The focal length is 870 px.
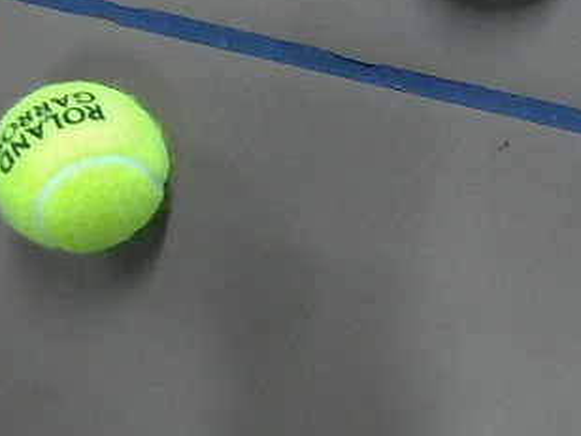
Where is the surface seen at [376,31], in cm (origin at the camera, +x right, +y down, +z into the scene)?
(3.7, -8.2, 37.8)

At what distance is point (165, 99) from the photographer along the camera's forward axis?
0.396 meters

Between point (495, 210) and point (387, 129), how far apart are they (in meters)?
0.059

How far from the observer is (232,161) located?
0.391 meters

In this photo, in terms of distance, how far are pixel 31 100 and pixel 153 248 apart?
0.085m

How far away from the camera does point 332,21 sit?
38.1cm

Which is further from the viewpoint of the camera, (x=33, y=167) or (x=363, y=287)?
(x=363, y=287)

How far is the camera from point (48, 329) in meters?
0.409

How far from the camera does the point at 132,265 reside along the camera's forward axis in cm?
40.1

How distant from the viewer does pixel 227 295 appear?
39.3cm

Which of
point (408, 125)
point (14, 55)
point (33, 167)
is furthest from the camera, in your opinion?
point (14, 55)

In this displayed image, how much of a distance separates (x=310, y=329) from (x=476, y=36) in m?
0.147

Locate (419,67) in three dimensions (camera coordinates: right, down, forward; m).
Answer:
(0.056, -0.066, 0.375)

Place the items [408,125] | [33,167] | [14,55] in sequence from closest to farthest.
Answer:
1. [33,167]
2. [408,125]
3. [14,55]

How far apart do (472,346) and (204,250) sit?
0.411 ft

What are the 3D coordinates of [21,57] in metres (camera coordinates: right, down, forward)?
(-0.119, -0.072, 0.407)

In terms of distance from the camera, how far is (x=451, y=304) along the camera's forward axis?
375 mm

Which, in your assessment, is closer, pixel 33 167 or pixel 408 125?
pixel 33 167

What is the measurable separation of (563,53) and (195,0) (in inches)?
6.42

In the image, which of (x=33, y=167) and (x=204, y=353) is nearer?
(x=33, y=167)

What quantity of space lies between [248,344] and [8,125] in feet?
0.440

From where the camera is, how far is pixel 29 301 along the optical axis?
1.345 feet

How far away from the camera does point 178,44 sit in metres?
0.394
